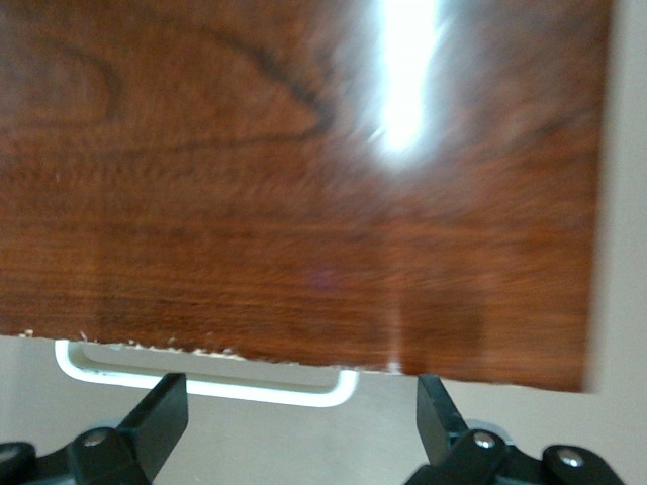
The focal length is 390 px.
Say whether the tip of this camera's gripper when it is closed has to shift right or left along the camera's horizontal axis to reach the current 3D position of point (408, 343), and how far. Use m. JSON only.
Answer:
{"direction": "right", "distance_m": 0.043}

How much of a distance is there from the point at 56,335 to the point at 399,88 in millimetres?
174

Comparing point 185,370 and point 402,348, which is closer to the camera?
point 402,348

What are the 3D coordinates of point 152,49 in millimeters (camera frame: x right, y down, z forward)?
(-73, -83, 162)

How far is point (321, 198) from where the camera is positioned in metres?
0.16

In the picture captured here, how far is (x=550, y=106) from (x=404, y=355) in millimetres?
116

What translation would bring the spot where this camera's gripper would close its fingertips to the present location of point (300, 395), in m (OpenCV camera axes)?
(-0.005, 0.025, 0.064)

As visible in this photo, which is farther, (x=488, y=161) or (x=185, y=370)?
(x=185, y=370)

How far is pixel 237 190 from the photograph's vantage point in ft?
0.52

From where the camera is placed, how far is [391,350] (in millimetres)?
156

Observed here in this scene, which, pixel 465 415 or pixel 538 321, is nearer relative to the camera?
pixel 538 321

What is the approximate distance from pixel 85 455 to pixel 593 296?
0.18m

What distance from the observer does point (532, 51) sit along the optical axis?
158mm

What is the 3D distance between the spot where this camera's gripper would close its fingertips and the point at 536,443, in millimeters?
152

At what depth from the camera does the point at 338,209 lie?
15.8cm

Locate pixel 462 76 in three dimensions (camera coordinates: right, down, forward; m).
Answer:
(0.055, -0.070, 0.159)

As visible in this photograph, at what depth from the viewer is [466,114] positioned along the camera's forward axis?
0.16m

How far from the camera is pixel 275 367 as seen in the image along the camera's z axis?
24.2 cm

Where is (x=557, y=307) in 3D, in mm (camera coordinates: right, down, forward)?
(92, 24, 155)

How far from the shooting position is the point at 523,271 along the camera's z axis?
15.6 cm

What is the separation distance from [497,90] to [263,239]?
11.3 cm

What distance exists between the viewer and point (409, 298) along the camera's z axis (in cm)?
15.7

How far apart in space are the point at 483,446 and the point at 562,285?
0.08 metres

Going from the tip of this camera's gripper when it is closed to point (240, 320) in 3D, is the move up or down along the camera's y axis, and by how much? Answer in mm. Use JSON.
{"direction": "up", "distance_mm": 32}

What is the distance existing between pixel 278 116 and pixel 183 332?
0.315ft
